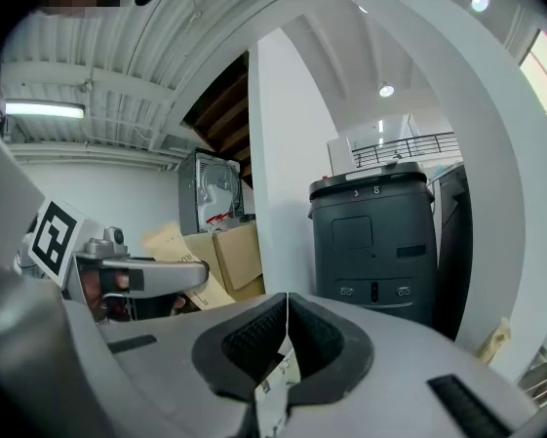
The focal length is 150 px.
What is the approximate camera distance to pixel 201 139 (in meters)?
1.96

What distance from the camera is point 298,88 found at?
4.112 feet

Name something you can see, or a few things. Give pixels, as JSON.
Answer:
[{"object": "white slip", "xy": [275, 398]}]

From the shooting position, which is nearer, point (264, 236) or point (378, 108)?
point (264, 236)

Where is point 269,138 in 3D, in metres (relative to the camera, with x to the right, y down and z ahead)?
(-0.027, -0.433, 0.732)

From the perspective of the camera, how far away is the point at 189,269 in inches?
5.26

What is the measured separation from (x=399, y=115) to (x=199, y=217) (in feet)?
20.85

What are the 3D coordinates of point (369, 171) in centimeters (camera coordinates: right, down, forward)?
(32.5, -16.6, 43.0)

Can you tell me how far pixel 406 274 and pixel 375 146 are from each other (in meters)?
5.58

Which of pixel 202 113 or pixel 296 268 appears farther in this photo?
pixel 202 113

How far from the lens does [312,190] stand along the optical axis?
0.60 m

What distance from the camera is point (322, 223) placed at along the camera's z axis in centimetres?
61.8

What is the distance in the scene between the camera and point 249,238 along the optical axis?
705 millimetres

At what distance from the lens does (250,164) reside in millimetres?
2327

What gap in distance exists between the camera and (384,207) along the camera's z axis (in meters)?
0.45

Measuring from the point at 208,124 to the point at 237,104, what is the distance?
1.902 ft

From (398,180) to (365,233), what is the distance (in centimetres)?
23.8

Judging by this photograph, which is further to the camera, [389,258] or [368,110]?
[368,110]
